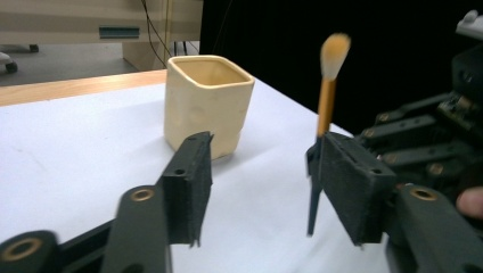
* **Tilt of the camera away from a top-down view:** 56°
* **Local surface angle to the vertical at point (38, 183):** 90°
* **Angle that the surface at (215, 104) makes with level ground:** 89°
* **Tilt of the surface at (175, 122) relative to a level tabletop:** 89°
